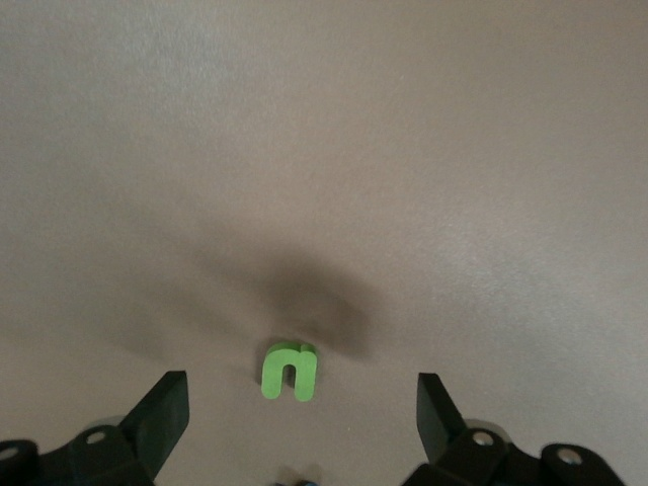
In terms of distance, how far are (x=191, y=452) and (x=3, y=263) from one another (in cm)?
11.8

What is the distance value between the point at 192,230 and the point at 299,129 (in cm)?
6.2

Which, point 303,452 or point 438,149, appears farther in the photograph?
point 303,452

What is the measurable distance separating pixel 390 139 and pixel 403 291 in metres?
0.066

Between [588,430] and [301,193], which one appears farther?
[588,430]

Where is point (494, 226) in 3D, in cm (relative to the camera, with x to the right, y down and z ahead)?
(7.3, -0.9, 17.2)

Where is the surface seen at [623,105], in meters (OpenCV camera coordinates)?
(0.125, -0.060, 0.165)

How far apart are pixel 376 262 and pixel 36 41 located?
16.2 centimetres

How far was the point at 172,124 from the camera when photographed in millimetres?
159

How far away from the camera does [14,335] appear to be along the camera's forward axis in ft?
0.563

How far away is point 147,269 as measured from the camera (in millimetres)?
169

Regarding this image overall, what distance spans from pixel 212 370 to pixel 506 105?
17.2 centimetres

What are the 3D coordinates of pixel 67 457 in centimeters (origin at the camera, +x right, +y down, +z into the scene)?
(-6.7, 5.4, 10.0)

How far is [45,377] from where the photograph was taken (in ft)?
0.576

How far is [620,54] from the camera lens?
16.1cm

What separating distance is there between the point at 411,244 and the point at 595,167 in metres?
0.086

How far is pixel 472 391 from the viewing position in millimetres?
185

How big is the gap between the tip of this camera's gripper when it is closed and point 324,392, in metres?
0.021

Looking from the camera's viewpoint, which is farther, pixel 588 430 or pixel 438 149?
pixel 588 430

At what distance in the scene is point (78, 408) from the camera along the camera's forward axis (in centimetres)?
17.9

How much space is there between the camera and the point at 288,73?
6.20 inches

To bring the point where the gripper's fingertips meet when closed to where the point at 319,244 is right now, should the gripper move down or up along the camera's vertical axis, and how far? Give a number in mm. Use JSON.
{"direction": "up", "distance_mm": 63}

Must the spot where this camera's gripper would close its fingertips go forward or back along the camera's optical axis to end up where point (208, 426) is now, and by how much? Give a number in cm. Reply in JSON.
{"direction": "forward", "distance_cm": 1.9}

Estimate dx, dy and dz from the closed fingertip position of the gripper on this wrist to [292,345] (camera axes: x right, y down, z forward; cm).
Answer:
(-0.5, -1.8, 1.1)

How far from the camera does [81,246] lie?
16.6 cm
